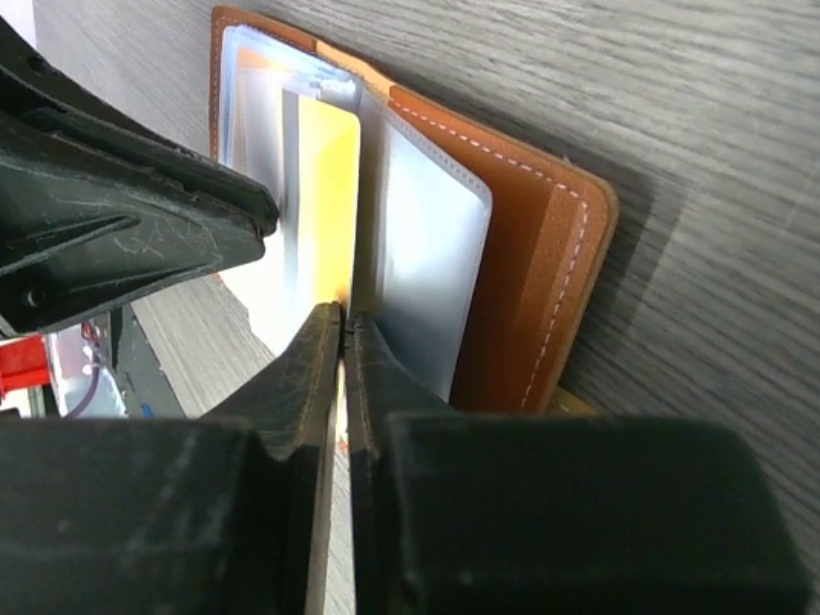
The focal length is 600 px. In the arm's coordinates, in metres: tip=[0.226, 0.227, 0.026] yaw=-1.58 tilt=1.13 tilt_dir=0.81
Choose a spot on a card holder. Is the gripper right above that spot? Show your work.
Card holder: pixel (555, 212)
Going straight down, the gripper lands at: (340, 318)
Offset right in the image ~ 0.056 m
Offset up in the image ~ 0.034 m
Image right, in the arm's axes = (cos(yaw), sin(yaw)) = (cos(-1.58), sin(-1.58)) = (-0.009, -1.000)
Image up, in the arm's axes = (-sin(yaw), cos(yaw)) = (1.000, -0.009)
Move = offset right * image right + offset up * image up = 0.056 * (-0.009, -1.000) + 0.034 * (1.000, -0.009) = (0.033, -0.056) m
Goal = tip + move = (0.226, 0.227) + (0.033, -0.056) = (0.259, 0.171) m
Distance to move = sqrt(0.033**2 + (-0.056)**2) = 0.065 m
Lined up (within 0.02 m)? 0.065 >= 0.02, so no
